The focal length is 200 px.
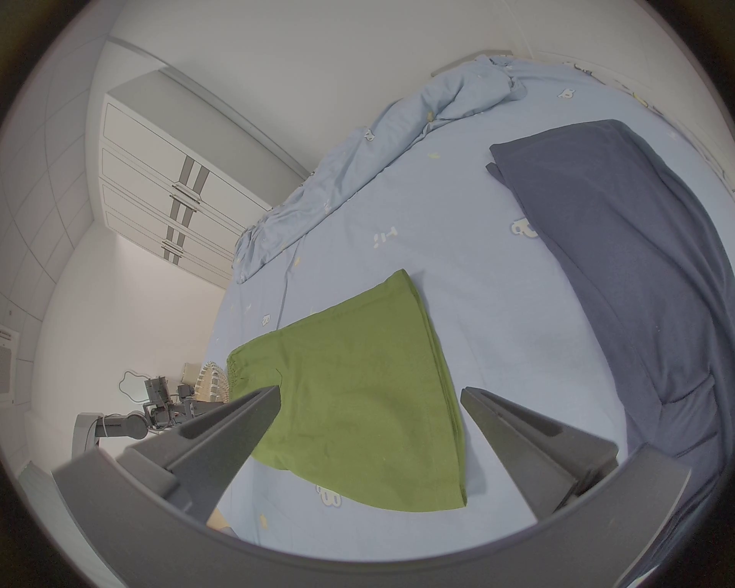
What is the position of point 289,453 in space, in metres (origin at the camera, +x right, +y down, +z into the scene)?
(-0.110, 0.225, 0.223)

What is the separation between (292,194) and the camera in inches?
35.65

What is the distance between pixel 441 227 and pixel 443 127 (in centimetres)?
36.1

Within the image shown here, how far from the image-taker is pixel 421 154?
396 millimetres

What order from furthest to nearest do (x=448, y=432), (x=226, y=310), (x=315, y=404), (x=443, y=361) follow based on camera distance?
(x=226, y=310) > (x=315, y=404) > (x=443, y=361) > (x=448, y=432)

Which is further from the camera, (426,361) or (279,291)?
(279,291)

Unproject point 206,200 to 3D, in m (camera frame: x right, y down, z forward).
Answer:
(-1.104, -0.648, 1.048)

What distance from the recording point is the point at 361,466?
6.87 inches

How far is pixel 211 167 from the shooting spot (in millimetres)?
853

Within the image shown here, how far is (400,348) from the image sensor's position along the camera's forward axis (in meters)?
0.229

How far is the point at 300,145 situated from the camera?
1237 mm

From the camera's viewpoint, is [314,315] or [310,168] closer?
[314,315]

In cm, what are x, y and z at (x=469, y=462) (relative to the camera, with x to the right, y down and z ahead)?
(9.4, 15.3, 13.5)

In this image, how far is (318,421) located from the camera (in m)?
0.247

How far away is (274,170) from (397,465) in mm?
1685

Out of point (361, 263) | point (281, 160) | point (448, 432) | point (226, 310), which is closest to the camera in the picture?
point (448, 432)

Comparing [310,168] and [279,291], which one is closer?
[279,291]

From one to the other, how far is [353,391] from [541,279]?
0.829 feet

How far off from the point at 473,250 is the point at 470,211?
7.0 centimetres

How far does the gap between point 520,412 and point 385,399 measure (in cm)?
17.2

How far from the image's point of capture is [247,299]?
73.3 cm

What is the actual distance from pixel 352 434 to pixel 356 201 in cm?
49.4

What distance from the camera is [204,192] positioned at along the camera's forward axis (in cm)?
99.3
